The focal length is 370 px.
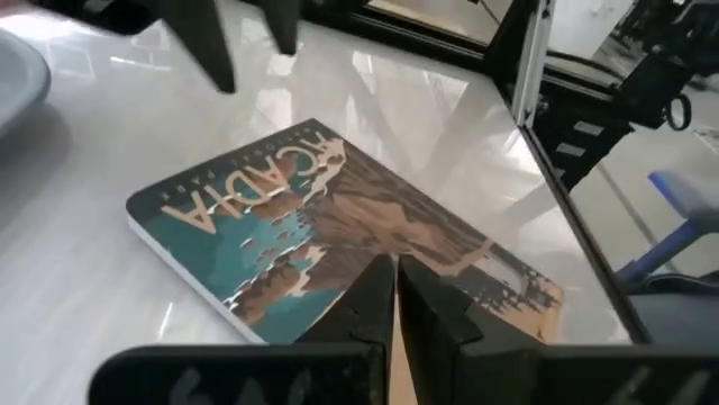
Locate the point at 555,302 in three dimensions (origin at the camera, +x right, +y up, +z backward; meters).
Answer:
(0.110, -0.054, -0.206)

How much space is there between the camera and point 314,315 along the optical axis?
15.4 cm

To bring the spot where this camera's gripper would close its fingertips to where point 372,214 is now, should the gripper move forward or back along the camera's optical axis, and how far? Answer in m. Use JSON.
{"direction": "forward", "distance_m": 0.102}

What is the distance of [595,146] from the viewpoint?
537 mm

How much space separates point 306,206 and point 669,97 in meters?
0.544

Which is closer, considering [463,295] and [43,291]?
[463,295]

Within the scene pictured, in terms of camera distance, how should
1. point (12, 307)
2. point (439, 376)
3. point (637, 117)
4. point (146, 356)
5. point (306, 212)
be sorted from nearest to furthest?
point (146, 356), point (439, 376), point (12, 307), point (306, 212), point (637, 117)

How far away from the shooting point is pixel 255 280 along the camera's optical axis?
15.9 centimetres

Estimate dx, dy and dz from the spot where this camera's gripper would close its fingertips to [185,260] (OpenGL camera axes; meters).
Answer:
(-0.086, -0.004, -0.046)

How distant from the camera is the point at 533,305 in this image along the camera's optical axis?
0.650ft

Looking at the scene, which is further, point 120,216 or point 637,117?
point 637,117

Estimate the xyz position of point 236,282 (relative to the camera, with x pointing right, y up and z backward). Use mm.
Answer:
(-54, -33, -156)

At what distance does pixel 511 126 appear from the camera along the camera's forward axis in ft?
1.248

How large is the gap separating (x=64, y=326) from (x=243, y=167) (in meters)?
0.109

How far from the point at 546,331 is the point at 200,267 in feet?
0.568

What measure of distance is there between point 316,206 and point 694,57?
0.530 metres

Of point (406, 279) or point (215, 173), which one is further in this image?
point (215, 173)

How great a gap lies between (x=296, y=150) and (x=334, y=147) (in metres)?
0.027

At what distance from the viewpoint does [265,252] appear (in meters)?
0.170

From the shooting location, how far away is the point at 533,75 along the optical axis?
396mm

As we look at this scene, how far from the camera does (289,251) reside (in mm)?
175

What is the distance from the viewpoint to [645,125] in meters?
0.513

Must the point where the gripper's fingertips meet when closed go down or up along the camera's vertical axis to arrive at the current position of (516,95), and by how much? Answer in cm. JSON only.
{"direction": "up", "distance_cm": 14.4}

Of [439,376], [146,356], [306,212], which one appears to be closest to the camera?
[146,356]

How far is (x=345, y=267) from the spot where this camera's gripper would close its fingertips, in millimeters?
72

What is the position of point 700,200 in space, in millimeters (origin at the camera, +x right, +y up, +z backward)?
(506, 9, -539)
